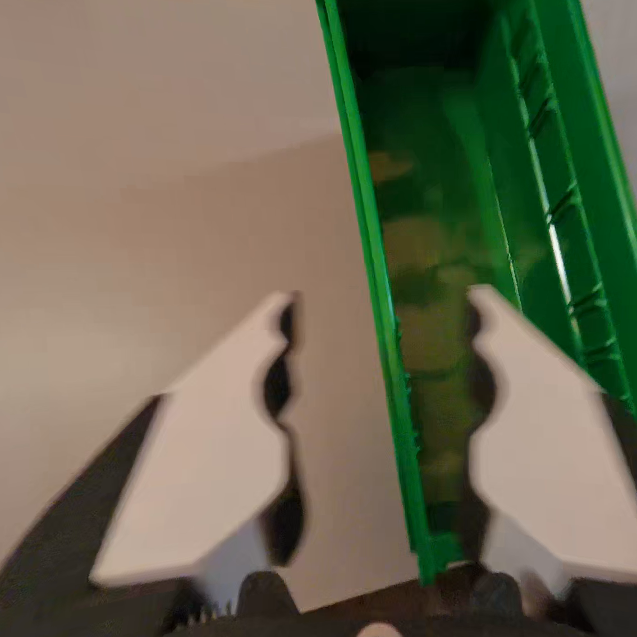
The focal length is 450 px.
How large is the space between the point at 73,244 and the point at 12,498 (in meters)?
0.164

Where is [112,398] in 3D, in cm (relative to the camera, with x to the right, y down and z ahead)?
(-12.3, 5.3, 30.7)

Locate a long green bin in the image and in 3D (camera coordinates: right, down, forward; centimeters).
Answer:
[431, 50], at (7.7, -16.9, 29.0)

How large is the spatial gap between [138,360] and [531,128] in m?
0.269

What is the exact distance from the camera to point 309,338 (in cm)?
30.1

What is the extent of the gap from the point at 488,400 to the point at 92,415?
0.275 meters

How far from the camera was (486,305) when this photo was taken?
117mm

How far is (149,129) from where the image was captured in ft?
1.181

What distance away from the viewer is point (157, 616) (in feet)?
0.205

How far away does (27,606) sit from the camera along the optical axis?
0.063 meters

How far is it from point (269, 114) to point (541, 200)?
218 mm

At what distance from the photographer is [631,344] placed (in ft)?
0.528

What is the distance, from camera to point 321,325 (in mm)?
303

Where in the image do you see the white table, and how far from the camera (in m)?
(82,155), 0.360 m

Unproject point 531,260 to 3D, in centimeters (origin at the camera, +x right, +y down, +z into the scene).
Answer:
(12.2, -3.2, 23.9)

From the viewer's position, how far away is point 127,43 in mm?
383
